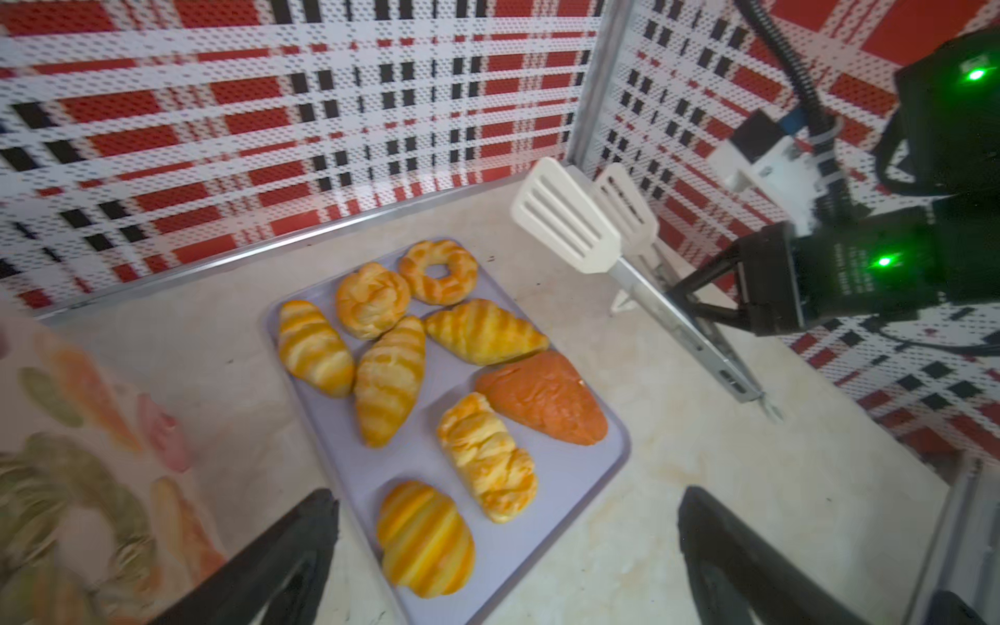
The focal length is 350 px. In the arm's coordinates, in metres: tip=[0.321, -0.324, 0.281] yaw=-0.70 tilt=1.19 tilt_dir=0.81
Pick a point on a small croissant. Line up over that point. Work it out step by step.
Small croissant: at (425, 538)
Going straight down, the gripper lands at: (462, 597)
Error right in the picture ≈ -0.033 m
Error up in the picture ≈ 0.032 m
Picture right, in the arm's axes = (cos(yaw), sin(yaw)) = (cos(-0.70), sin(-0.70)) = (0.765, -0.644)
Picture up, in the arm's axes = (-sin(yaw), cos(yaw)) = (0.644, 0.765)
Move = error right × picture right + error up × picture up = -0.033 × (0.765, -0.644) + 0.032 × (0.644, 0.765) = (-0.005, 0.046) m
Goal = tip + move = (0.321, -0.324) + (-0.005, 0.046) = (0.316, -0.278) m
Length of the move = √((-0.005)² + 0.046²) = 0.046 m
Lined up to begin with (within 0.02 m)? 0.046 ≥ 0.02, so no
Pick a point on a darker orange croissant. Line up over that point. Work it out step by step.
Darker orange croissant: at (540, 397)
Going straight down, the gripper lands at: (462, 597)
Error right in the picture ≈ 0.067 m
Error up in the picture ≈ 0.150 m
Picture right, in the arm's axes = (cos(yaw), sin(yaw)) = (cos(-0.70), sin(-0.70)) = (0.765, -0.644)
Picture up, in the arm's axes = (-sin(yaw), cos(yaw)) = (0.644, 0.765)
Move = error right × picture right + error up × picture up = 0.067 × (0.765, -0.644) + 0.150 × (0.644, 0.765) = (0.148, 0.072) m
Goal = tip + move = (0.321, -0.324) + (0.148, 0.072) = (0.469, -0.252) m
Length of the move = √(0.148² + 0.072²) = 0.165 m
Lined up to begin with (within 0.02 m)? 0.165 ≥ 0.02, so no
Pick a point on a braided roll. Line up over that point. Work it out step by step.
Braided roll: at (487, 454)
Going straight down, the gripper lands at: (462, 597)
Error right in the picture ≈ 0.014 m
Error up in the picture ≈ 0.093 m
Picture right, in the arm's axes = (cos(yaw), sin(yaw)) = (cos(-0.70), sin(-0.70)) = (0.765, -0.644)
Picture up, in the arm's axes = (-sin(yaw), cos(yaw)) = (0.644, 0.765)
Move = error right × picture right + error up × picture up = 0.014 × (0.765, -0.644) + 0.093 × (0.644, 0.765) = (0.071, 0.062) m
Goal = tip + move = (0.321, -0.324) + (0.071, 0.062) = (0.392, -0.262) m
Length of the move = √(0.071² + 0.062²) = 0.094 m
Lined up to begin with (within 0.02 m)? 0.094 ≥ 0.02, so no
